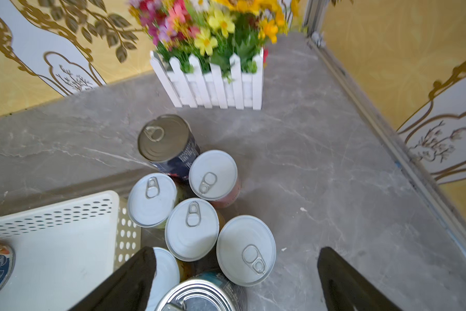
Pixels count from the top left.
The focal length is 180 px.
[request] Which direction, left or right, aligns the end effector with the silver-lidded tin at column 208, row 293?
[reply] left
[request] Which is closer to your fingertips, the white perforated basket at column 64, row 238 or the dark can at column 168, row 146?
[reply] the dark can
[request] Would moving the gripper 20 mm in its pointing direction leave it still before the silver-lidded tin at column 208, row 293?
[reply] yes
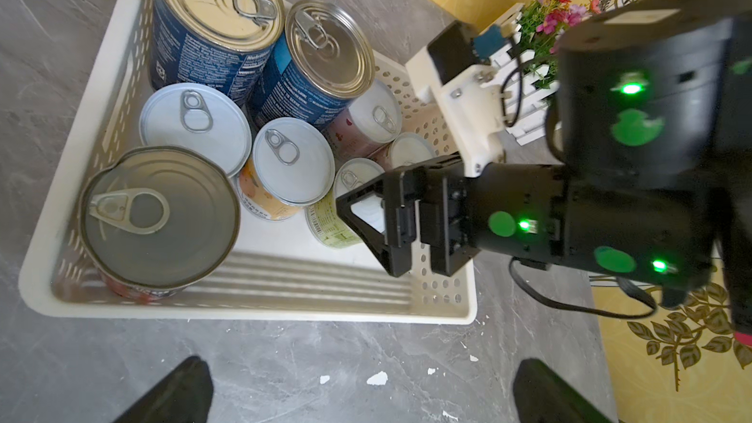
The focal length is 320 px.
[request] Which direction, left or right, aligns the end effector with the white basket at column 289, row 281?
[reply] left
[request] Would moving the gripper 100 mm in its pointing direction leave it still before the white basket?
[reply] yes
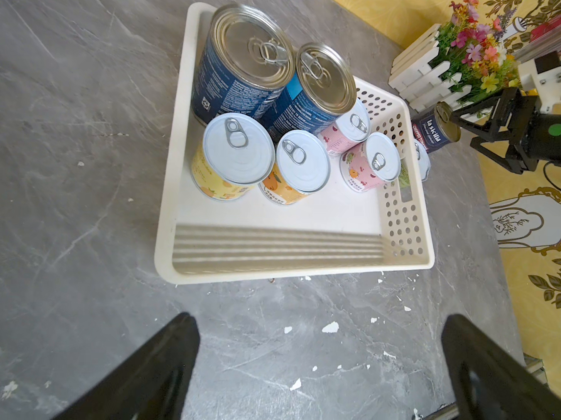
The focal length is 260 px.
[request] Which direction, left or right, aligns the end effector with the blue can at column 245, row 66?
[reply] left
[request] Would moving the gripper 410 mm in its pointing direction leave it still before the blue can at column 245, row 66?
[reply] no
